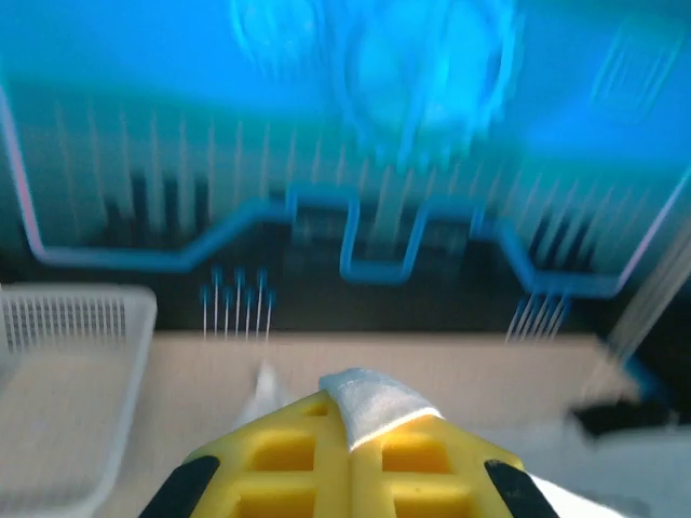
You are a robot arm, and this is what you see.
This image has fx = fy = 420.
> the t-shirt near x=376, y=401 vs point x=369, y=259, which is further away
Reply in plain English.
Point x=369, y=259 is farther.
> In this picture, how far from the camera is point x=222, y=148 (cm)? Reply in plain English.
It's 58.9 cm away.
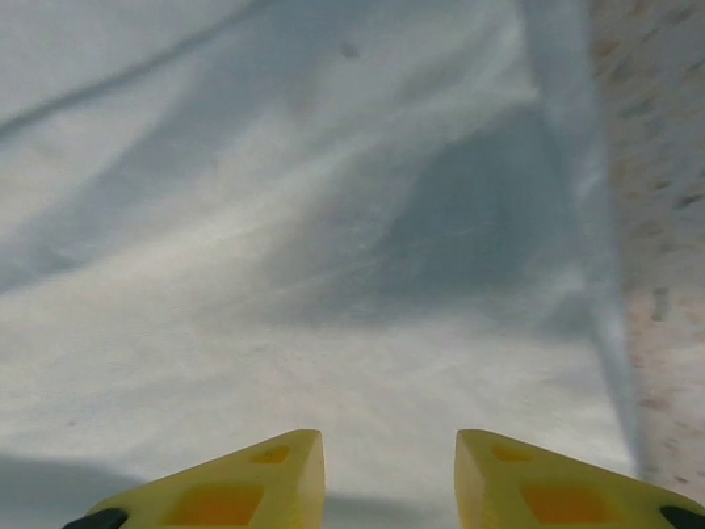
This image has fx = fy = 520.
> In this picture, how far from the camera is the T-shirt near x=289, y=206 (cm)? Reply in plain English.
It's 11.6 cm away.
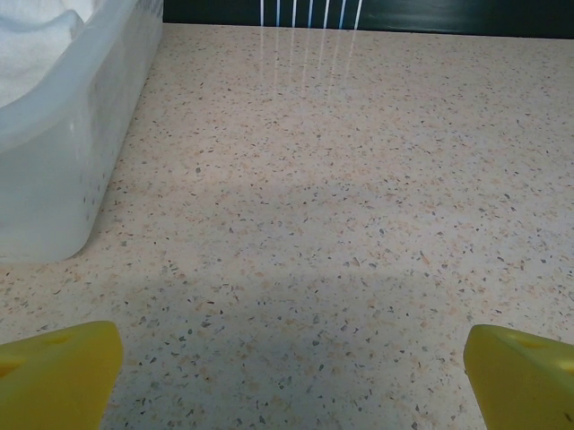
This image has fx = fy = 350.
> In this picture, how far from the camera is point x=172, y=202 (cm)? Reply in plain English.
It's 21.6 cm away.
